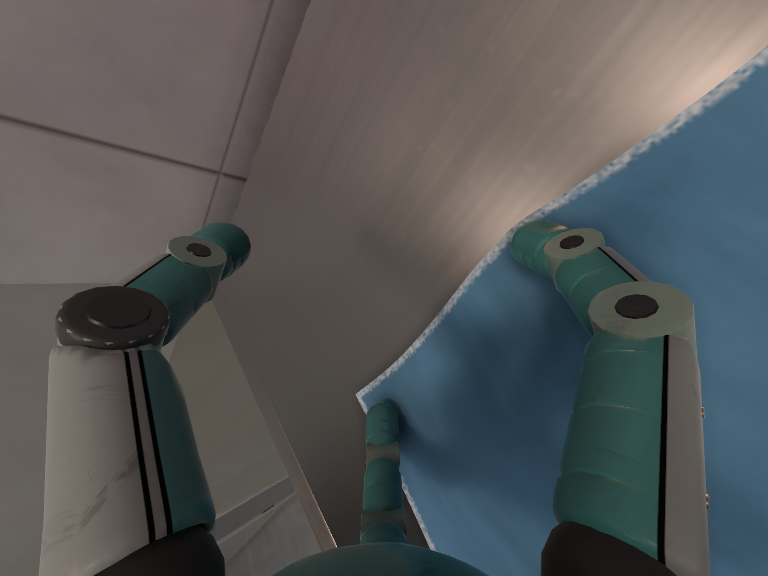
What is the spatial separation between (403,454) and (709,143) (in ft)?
0.597

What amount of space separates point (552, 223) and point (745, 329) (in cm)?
6.1

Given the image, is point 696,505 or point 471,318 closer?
point 696,505

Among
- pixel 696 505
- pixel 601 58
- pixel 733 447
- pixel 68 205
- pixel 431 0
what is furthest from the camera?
pixel 68 205

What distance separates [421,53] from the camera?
0.157 meters

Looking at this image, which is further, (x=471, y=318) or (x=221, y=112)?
(x=221, y=112)

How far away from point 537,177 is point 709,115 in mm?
49

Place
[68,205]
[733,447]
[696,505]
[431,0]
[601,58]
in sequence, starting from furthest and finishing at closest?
1. [68,205]
2. [431,0]
3. [601,58]
4. [733,447]
5. [696,505]

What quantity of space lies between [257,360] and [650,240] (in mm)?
287

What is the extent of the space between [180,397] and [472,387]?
0.394 feet

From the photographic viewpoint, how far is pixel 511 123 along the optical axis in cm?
13.0

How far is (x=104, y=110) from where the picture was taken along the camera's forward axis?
0.712 ft

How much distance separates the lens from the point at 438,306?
155mm

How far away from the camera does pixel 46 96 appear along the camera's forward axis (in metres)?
0.197

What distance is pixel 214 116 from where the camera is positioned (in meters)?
0.259

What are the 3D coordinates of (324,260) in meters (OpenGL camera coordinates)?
(-0.043, 0.020, -0.212)

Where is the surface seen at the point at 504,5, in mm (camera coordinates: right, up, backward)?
(53, 124, -130)

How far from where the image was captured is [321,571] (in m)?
0.026

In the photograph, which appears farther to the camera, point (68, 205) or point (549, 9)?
point (68, 205)

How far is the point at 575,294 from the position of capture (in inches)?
3.16

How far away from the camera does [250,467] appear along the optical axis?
1116 mm

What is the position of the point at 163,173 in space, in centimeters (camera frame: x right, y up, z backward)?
(-19.9, 10.3, -26.7)

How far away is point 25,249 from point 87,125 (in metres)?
0.124
